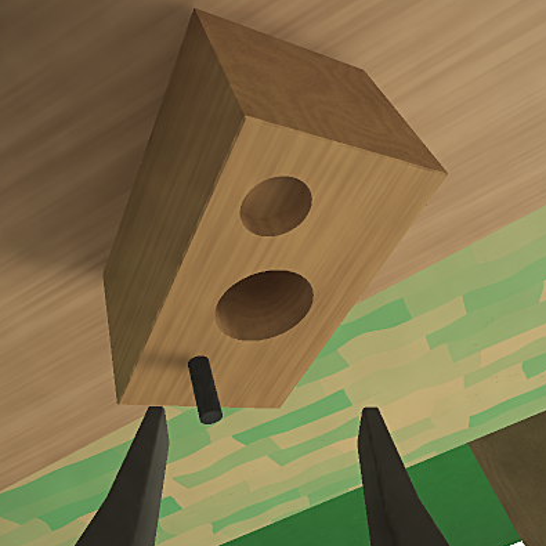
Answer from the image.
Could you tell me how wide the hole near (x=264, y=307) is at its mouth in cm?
3 centimeters
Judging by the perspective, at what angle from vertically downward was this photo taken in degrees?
47 deg
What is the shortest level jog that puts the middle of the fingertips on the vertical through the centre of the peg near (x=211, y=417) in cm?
3 centimeters
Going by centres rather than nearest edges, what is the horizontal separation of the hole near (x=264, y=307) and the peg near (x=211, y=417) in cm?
3 centimeters
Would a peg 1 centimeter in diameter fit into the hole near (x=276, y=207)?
yes
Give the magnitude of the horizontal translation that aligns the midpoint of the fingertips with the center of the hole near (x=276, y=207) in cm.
3 centimeters
